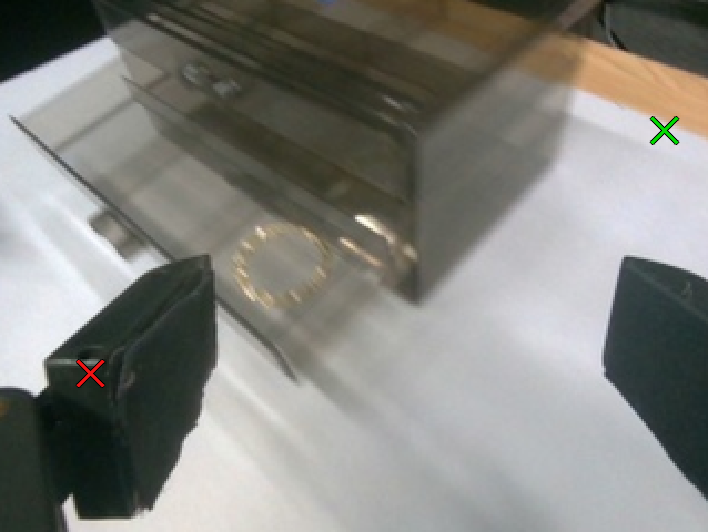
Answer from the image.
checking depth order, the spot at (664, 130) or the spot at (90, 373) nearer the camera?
That would be the spot at (90, 373).

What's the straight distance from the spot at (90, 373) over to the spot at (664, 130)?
Roughly 351 millimetres.

